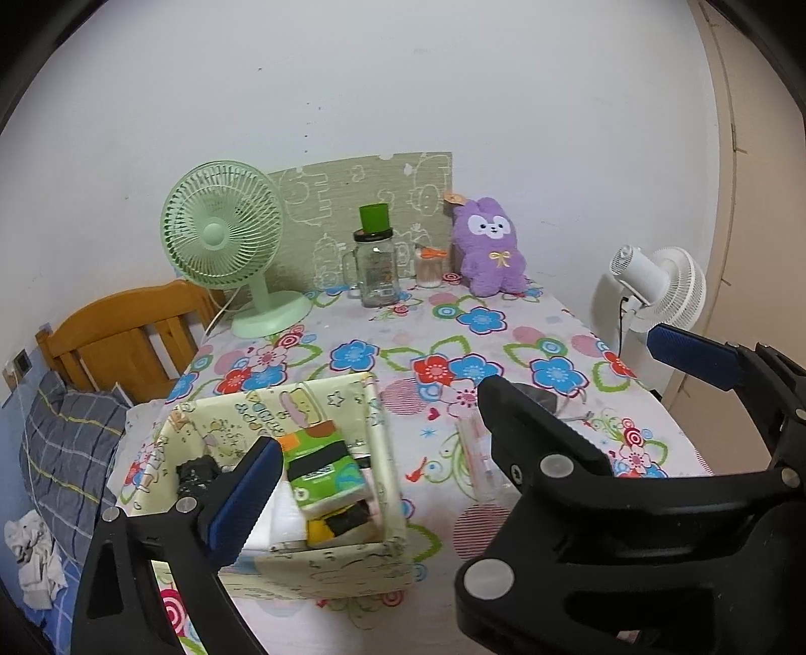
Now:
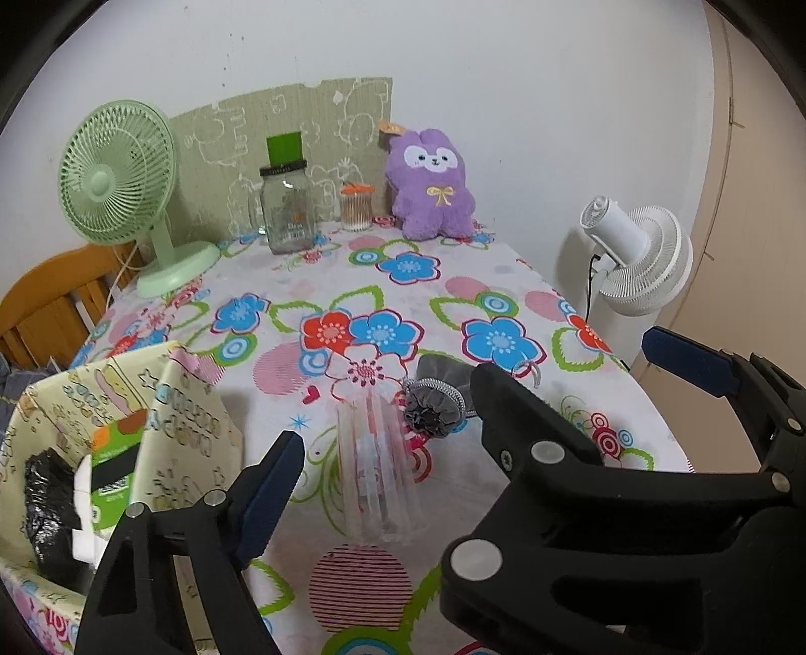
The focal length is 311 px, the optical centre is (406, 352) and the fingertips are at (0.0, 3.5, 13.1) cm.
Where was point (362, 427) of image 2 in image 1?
[479, 430]
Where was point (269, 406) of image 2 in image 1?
[403, 423]
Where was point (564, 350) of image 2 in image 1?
[602, 377]
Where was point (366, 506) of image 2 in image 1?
[491, 476]
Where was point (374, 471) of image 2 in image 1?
[491, 457]
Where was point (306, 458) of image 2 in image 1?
[439, 454]
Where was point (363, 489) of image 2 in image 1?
[487, 467]
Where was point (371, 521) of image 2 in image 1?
[495, 486]
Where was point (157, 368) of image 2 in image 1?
[346, 391]
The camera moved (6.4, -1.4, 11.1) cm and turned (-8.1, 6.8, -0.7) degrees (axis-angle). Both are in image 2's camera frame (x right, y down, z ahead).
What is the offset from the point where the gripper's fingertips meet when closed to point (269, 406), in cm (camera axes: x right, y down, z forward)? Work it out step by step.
Match in image 1: (403, 423)
Lens distortion: too large to triangulate
Estimated depth ≈ 22.6 cm
Right of the camera ≈ -10.8 cm
Down from the camera ≈ 4.3 cm
From the fingertips = (right, down, depth) − fingertips = (-10.8, 4.3, 22.6) − (0.0, 3.5, 13.1) = (-10.8, 0.8, 9.5) cm
Is that point where the fingertips would close? no
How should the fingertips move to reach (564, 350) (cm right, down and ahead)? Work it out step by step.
Match in image 1: (602, 377)
Lens distortion: too large to triangulate
Estimated depth ≈ 27.7 cm
Right of the camera ≈ 15.6 cm
Down from the camera ≈ -0.2 cm
From the fingertips = (right, down, depth) − fingertips = (15.6, -0.2, 27.7) − (0.0, 3.5, 13.1) = (15.6, -3.7, 14.6) cm
Is that point where the fingertips would close? no
